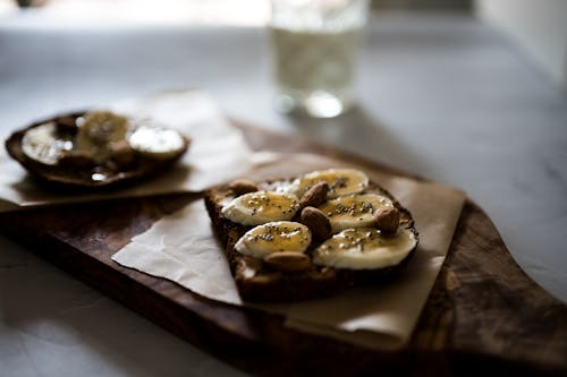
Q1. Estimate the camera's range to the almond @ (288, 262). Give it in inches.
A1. 18.7 in

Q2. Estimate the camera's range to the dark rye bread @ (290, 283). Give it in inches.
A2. 18.5 in

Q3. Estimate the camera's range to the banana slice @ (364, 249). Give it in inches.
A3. 19.2 in

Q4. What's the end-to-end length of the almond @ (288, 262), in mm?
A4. 22 mm

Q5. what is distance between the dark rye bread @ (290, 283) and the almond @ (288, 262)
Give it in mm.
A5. 11 mm

